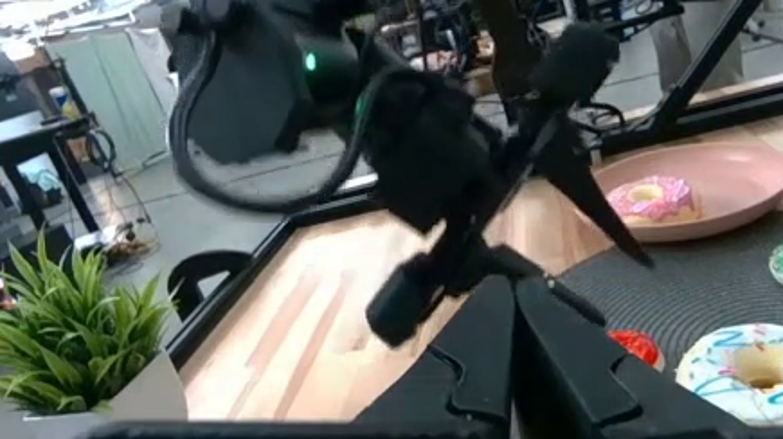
> If the gripper needs to retreat from the white donut at [762, 369], does it go left or right from the camera's viewpoint?
left
> Does moving the white donut at [762, 369] to the image centre require increasing its x-coordinate?
no
> From the camera's view, to sweep the pink-frosted donut at [659, 200] away from the gripper, do you sweep to the right?
yes
> If the pink-frosted donut at [659, 200] is ranked as less distant from the camera than the white donut at [762, 369], is that ranking correct or wrong?
wrong
